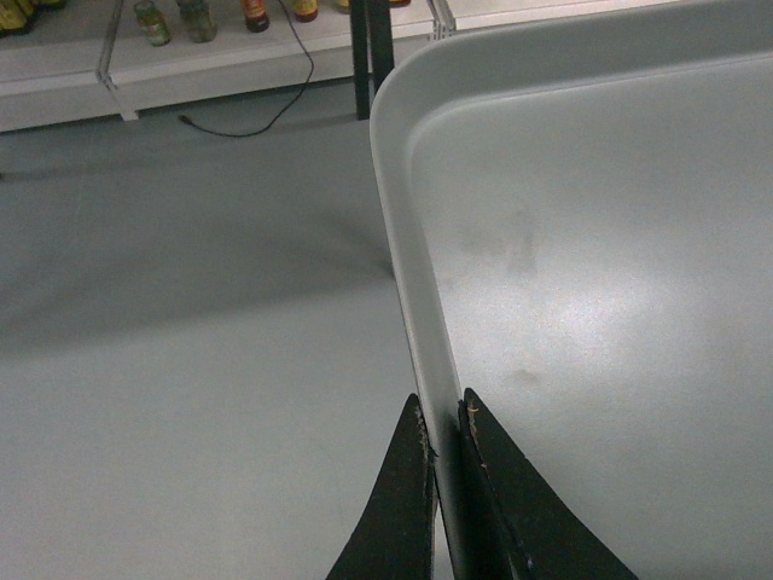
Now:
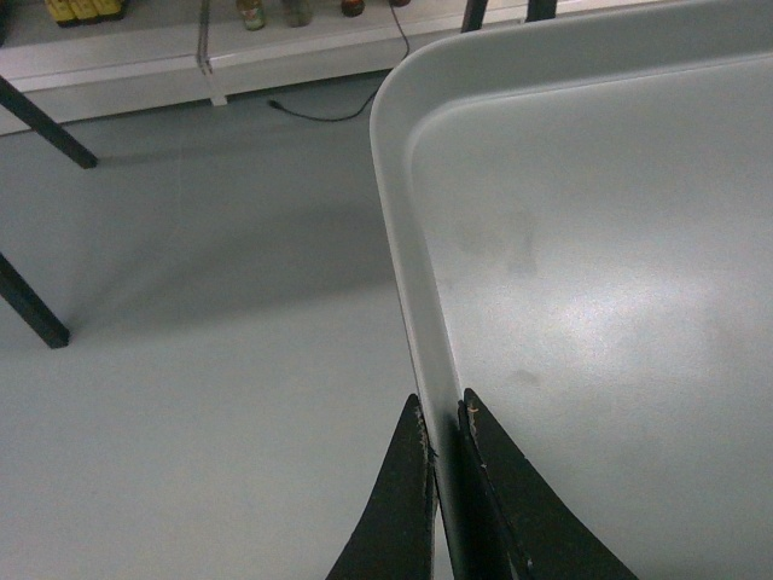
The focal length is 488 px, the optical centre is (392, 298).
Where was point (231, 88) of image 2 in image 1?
[139, 104]
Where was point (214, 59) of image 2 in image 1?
[116, 75]
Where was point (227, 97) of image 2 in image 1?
[137, 112]
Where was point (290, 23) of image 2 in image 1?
[194, 39]
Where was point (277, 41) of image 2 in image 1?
[179, 57]
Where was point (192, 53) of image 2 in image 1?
[93, 69]
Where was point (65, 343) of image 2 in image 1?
out of view
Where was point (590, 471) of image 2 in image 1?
moved
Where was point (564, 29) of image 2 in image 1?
moved
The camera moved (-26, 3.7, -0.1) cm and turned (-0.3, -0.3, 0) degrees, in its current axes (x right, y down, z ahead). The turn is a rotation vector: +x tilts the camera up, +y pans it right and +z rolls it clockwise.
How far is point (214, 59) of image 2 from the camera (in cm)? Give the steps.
Match in image 1: (116, 75)
Lens distortion: small
Corrected for the turn = (116, 75) rotated by (0.3, 0.3, 0) degrees = (119, 73)
Parallax in x = 119 - 214 = -95 px
Pixels from centre = 119 - 392 = -273 px
Depth = (focal length · move right - pixels from centre · move ahead) / parallax = (488 · (-26) - (-273) · (-0.1)) / (-95) = (-12688 - 27.3) / (-95) = -12715.3 / (-95) = 133.8 cm
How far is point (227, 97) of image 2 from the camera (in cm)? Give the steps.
Match in image 1: (137, 112)
Lens distortion: small
Corrected for the turn = (137, 112) rotated by (0.3, 0.3, 0) degrees = (140, 110)
Parallax in x = 140 - 227 = -87 px
Pixels from centre = 140 - 392 = -252 px
Depth = (focal length · move right - pixels from centre · move ahead) / parallax = (488 · (-26) - (-252) · (-0.1)) / (-87) = (-12688 - 25.2) / (-87) = -12713.2 / (-87) = 146.1 cm
